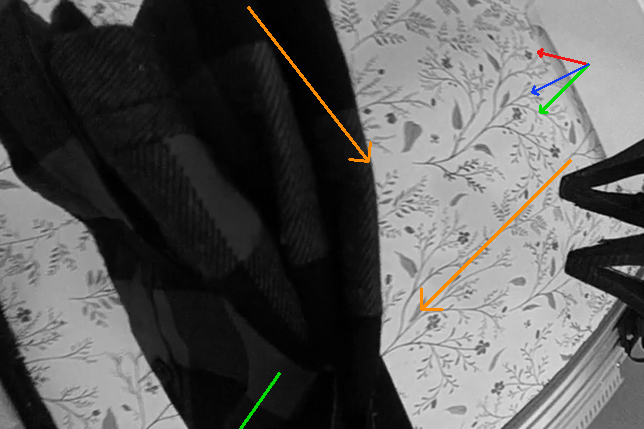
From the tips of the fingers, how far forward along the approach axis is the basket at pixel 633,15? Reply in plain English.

The approach-axis offset between the TCP and the basket at pixel 633,15 is 0.276 metres.

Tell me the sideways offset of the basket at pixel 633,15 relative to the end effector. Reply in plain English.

Measured left/right from the fingertips, the basket at pixel 633,15 sits 0.291 metres right.

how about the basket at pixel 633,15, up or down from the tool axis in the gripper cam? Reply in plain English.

To aim directly at the basket at pixel 633,15, the end effector must shift, in its own camera frame, up.

